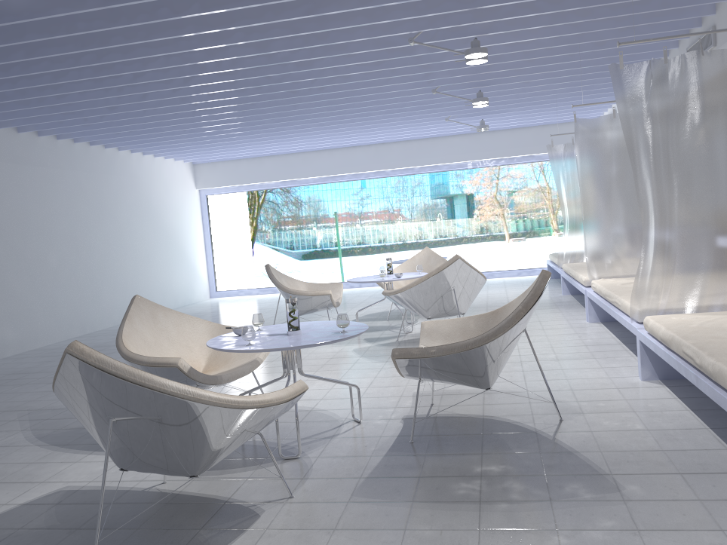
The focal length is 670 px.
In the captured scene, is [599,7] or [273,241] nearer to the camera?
[599,7]

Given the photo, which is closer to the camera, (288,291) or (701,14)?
(701,14)

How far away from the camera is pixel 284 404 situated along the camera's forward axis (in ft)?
7.99

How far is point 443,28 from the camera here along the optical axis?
494cm

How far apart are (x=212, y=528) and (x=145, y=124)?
258 inches

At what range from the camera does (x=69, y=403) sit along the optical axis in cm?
235

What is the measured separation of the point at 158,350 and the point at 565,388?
2.39m

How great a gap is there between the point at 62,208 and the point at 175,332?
5065 mm

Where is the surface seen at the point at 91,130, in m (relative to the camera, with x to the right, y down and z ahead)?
(-3.17, -1.66, 7.80)

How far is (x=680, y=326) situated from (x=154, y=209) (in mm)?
8769

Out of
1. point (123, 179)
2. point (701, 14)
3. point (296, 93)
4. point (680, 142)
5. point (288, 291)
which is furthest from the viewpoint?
point (123, 179)

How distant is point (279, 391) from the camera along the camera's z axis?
2429 mm

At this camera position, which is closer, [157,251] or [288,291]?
[288,291]

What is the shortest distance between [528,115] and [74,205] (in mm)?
6436

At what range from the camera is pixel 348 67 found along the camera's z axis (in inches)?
241

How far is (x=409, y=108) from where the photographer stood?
8466 mm

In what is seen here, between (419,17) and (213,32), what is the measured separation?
1.52 m

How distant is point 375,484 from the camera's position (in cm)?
271

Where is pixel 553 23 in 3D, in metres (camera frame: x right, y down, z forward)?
(1.45, -1.89, 5.10)

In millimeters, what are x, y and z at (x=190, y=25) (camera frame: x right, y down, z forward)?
(-1176, -1680, 4543)

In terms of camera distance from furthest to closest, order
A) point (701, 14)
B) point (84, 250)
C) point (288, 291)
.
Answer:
point (84, 250)
point (288, 291)
point (701, 14)

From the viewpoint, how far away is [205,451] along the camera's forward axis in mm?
2304

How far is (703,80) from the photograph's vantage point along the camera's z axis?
12.4 ft
